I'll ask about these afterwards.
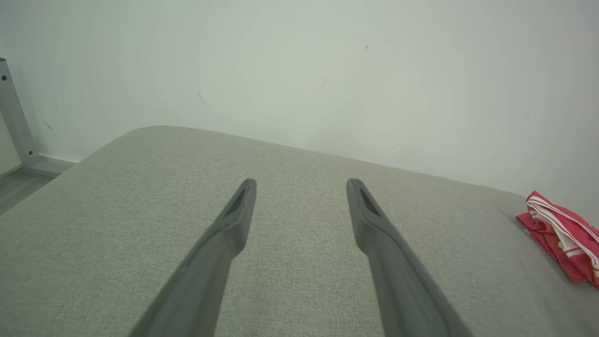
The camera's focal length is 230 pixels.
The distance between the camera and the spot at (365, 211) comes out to 8.1 cm.
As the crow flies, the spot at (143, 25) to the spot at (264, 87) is 32.2 cm.
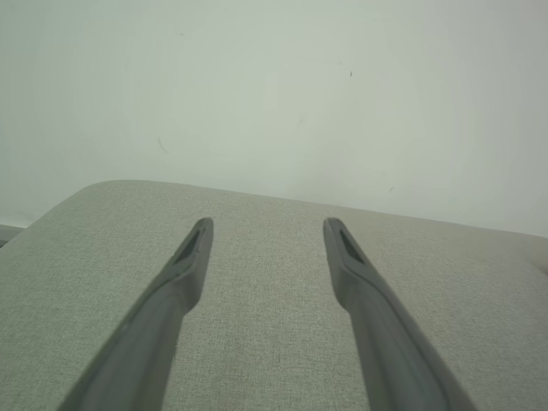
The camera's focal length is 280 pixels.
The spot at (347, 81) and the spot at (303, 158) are 19.3 cm apart.
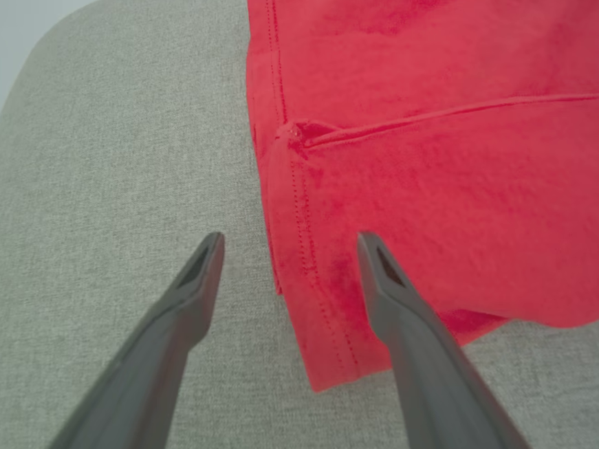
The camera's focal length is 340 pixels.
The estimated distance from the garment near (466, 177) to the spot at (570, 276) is 5.1 cm.
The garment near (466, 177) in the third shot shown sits 14.1 cm from the camera.
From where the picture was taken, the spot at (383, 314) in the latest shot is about 8.4 cm away.
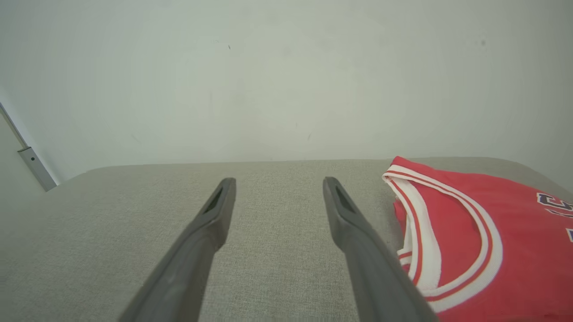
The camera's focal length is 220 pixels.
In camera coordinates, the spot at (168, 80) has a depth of 59.5 cm.
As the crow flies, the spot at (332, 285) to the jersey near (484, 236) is 13.7 cm.
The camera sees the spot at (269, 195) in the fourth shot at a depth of 34.6 cm.
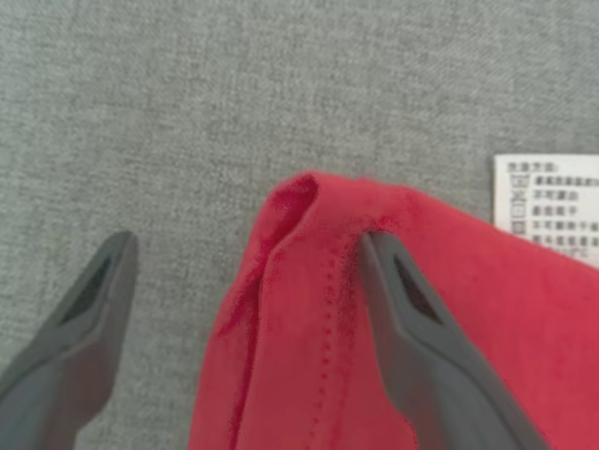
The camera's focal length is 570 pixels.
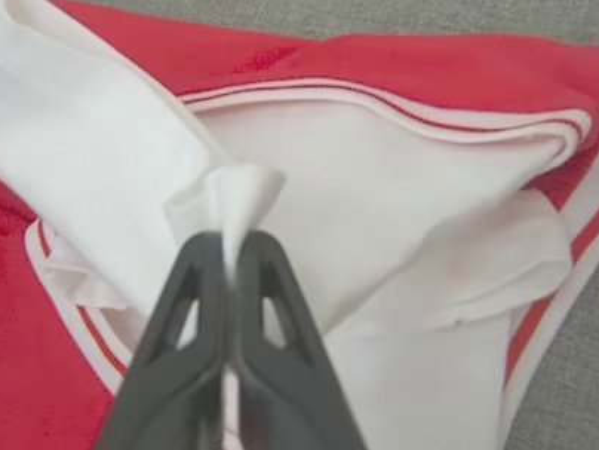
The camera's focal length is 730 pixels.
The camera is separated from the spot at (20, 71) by 16.1 cm.
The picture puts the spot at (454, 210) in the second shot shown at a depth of 75.0 cm.
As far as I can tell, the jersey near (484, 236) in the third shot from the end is 17.5 cm from the camera.
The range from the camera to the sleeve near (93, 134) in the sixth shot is 15.3 cm.
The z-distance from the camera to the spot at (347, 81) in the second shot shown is 59.2 cm.
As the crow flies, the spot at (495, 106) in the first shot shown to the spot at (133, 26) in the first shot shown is 99.8 cm.
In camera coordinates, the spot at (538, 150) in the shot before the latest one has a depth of 10.9 cm.
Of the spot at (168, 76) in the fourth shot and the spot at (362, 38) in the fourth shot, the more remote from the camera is the spot at (168, 76) in the fourth shot.
